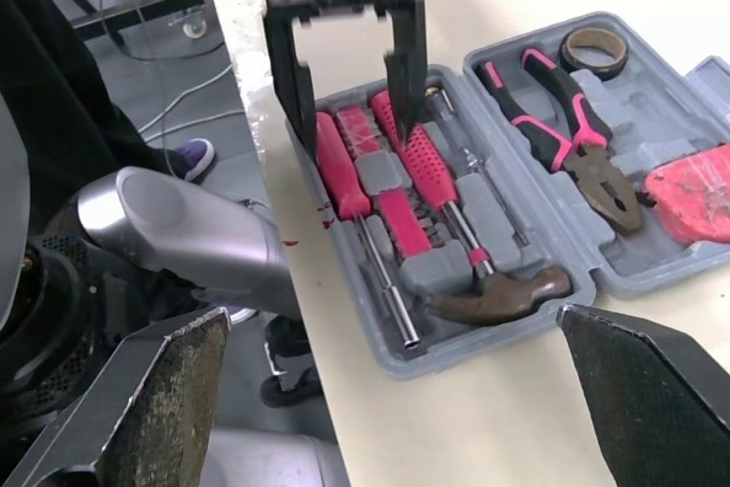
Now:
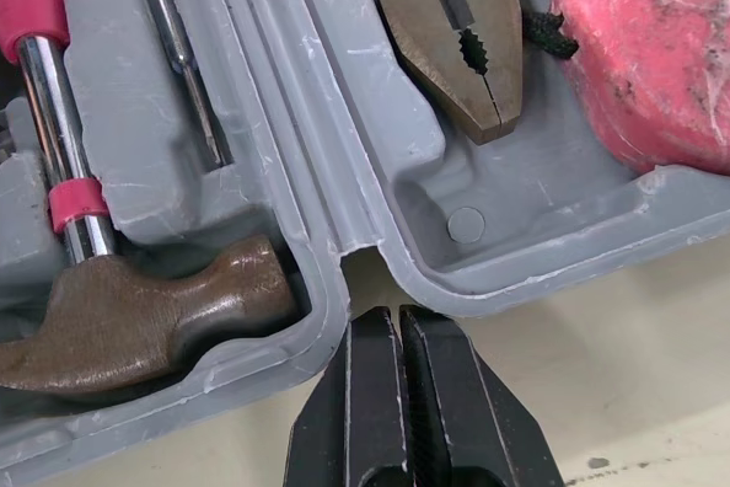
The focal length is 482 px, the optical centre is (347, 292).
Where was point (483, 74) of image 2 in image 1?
[625, 211]
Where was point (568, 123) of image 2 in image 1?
[656, 230]
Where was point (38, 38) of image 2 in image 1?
[450, 203]
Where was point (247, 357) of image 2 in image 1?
[562, 302]
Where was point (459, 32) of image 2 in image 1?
[613, 198]
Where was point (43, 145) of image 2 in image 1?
[459, 237]
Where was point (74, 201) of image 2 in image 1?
[478, 255]
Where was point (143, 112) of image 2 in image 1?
[498, 226]
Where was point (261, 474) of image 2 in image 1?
[550, 366]
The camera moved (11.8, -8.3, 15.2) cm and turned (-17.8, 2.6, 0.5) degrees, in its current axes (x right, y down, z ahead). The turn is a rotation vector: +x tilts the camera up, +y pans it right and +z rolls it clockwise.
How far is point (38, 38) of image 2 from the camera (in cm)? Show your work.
Match in image 1: (450, 203)
Lens distortion: small
Corrected for the turn = (450, 203) rotated by (17.8, -2.6, -0.5) degrees = (436, 34)
Shift in x = 436 - 38 = 398 px
Pixels from centre = 436 - 347 = 89 px
Depth = (focal length * move right - pixels from centre * move ahead) / shift = (482 * 11.8 - 89 * 15.2) / 398 = (5687.6 - 1352.8) / 398 = 4334.8 / 398 = 10.9 cm
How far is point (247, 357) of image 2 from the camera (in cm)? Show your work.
Match in image 1: (562, 302)
Lens distortion: small
Corrected for the turn = (562, 302) rotated by (17.8, -2.6, -0.5) degrees = (544, 148)
Shift in x = 544 - 247 = 297 px
Pixels from centre = 544 - 347 = 197 px
Depth = (focal length * move right - pixels from centre * move ahead) / shift = (482 * 11.8 - 197 * 15.2) / 297 = (5687.6 - 2994.4) / 297 = 2693.2 / 297 = 9.1 cm
